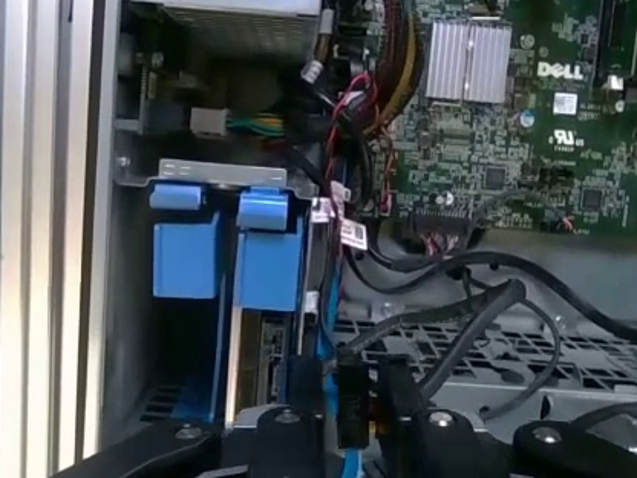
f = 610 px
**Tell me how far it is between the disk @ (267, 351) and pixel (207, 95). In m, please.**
Around 0.132 m

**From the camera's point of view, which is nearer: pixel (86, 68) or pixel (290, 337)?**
Pixel (290, 337)

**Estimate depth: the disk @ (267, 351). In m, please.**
Around 0.214 m

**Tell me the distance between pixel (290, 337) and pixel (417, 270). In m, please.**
Around 0.163 m

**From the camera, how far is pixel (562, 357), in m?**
Around 0.329 m

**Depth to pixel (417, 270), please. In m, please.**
Around 0.365 m

